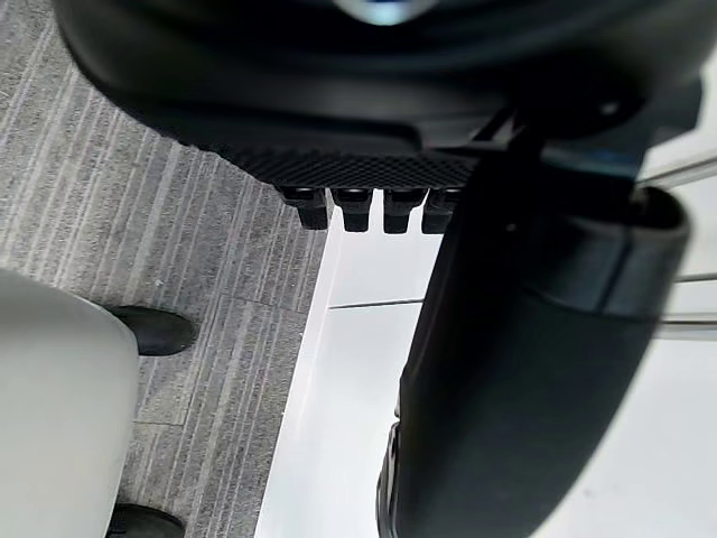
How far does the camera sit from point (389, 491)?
0.067 m

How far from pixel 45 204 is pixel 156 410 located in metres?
0.340

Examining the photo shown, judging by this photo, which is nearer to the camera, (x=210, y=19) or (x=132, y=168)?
(x=210, y=19)

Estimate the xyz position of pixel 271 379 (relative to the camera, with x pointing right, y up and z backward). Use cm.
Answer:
(-18.4, -16.7, -59.7)

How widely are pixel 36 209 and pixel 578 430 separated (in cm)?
67.1

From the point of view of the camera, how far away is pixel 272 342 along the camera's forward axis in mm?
602

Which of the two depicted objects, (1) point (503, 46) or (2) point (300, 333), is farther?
(2) point (300, 333)

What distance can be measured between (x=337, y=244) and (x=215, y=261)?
0.684 feet

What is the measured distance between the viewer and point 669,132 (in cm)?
5.1

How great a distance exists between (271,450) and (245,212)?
423 mm

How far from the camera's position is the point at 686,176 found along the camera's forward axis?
0.472 feet

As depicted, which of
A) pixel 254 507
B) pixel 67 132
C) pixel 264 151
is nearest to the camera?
pixel 264 151

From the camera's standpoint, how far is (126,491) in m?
0.492

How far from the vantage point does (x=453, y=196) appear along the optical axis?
11.3 centimetres

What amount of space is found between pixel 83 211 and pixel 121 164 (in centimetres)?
9.0

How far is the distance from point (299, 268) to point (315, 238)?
6.8cm

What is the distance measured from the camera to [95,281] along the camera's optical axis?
0.490 metres

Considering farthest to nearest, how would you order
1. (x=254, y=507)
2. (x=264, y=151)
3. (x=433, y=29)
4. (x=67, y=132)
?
(x=254, y=507) > (x=67, y=132) > (x=264, y=151) > (x=433, y=29)

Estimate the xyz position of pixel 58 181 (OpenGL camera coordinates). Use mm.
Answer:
(-457, 153, -477)

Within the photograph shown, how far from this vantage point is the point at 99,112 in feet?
1.651

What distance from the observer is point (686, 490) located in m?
0.123

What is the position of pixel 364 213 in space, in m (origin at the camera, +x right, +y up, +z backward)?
(-0.004, 0.032, -0.146)

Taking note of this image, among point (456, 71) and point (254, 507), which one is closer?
point (456, 71)
